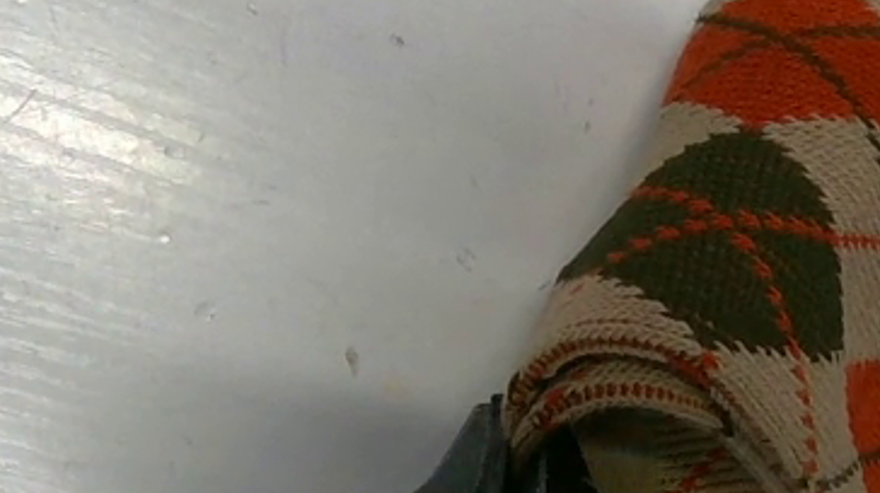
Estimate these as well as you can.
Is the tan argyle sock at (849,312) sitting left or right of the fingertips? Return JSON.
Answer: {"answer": "right"}
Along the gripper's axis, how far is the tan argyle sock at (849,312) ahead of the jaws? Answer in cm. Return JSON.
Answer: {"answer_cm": 0.6}
